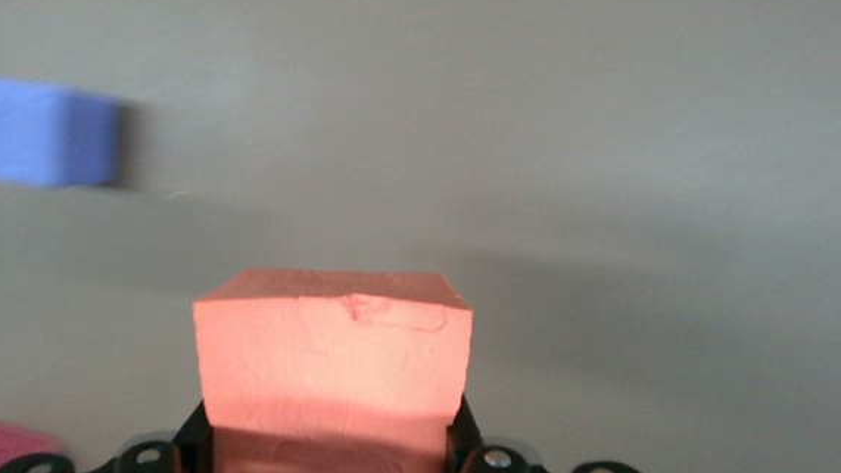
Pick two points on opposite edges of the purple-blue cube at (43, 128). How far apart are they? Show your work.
Physical span ≈ 6.0 cm
Edges: (37, 187), (49, 84)
Span in pixels = √((49 − 37)² + (187 − 84)²) = 104 px
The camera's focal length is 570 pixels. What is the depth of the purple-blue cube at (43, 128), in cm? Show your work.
Distance = focal length × physical span ÷ span in pixels = 570 × 6.0 ÷ 104 = 32.9 cm
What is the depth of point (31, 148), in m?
0.33
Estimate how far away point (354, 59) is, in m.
0.37
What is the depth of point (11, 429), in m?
0.41
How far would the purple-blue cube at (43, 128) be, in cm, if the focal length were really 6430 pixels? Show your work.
Distance = focal length × physical span ÷ span in pixels = 6430 × 6.0 ÷ 104 = 371.0 cm
